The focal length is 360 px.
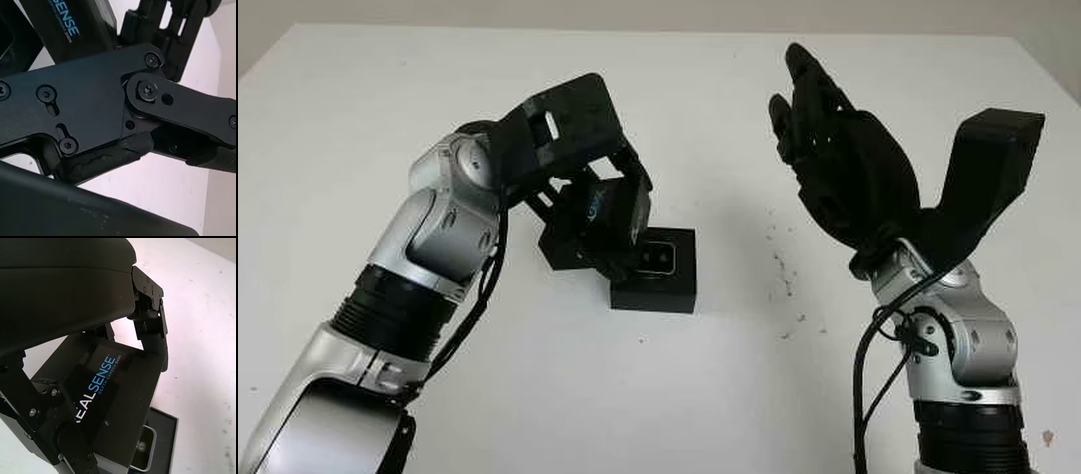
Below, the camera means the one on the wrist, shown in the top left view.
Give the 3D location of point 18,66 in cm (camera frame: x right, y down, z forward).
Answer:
(-7.2, -3.7, 28.0)

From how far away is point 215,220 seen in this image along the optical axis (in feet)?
2.973

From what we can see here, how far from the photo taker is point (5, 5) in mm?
276

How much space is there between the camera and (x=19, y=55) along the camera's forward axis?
283 millimetres

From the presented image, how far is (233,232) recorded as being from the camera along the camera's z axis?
877 mm

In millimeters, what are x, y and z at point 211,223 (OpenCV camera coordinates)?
(242, 274, 904)

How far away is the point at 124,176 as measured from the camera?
0.489 metres

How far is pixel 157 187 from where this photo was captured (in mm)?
580

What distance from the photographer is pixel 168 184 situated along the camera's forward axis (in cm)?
62.1

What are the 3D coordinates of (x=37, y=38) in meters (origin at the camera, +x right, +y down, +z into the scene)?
(-0.061, -0.062, 0.299)

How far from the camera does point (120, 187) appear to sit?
1.572ft

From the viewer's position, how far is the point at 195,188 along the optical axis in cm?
75.0
